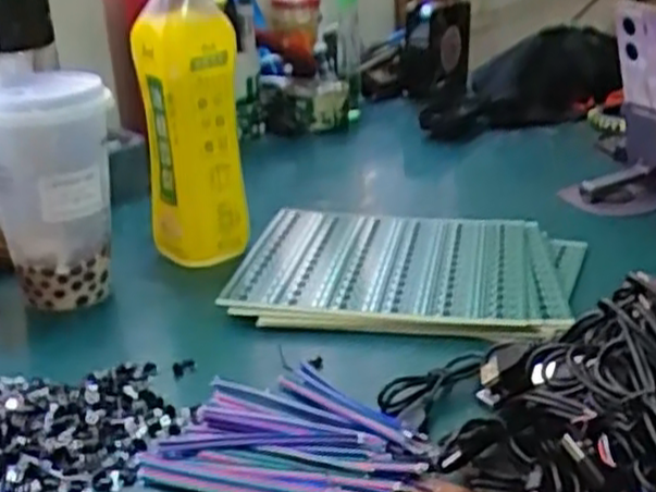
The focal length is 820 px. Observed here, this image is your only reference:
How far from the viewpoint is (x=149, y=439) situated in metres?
0.410

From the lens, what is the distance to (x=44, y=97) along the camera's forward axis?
1.670ft

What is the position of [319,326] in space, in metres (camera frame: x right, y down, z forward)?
(-0.005, 0.050, 0.509)

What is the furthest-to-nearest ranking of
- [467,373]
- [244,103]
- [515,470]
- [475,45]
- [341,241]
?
[475,45]
[244,103]
[341,241]
[467,373]
[515,470]

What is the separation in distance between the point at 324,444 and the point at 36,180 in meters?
0.252

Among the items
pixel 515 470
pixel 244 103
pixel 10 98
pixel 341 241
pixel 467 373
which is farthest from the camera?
pixel 244 103

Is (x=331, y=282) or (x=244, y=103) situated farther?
(x=244, y=103)

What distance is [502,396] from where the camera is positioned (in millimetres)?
429

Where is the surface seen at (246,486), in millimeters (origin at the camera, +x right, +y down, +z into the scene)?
(-37, 109, 374)

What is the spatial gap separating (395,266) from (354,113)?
0.452 m

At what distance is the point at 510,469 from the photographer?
0.371m

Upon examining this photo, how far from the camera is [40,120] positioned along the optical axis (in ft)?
1.619

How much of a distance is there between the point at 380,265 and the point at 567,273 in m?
0.134

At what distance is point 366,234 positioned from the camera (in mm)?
607

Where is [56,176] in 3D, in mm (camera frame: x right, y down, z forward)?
(-166, -42, 507)

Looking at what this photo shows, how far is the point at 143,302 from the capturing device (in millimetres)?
556

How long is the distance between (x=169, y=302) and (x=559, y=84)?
0.644 meters

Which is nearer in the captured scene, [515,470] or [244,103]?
[515,470]

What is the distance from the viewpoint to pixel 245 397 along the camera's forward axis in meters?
0.436

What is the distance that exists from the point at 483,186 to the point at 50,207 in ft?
1.870

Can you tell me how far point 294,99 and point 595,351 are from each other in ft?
2.147

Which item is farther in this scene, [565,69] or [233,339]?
[565,69]

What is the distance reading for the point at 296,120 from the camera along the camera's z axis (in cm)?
92.8
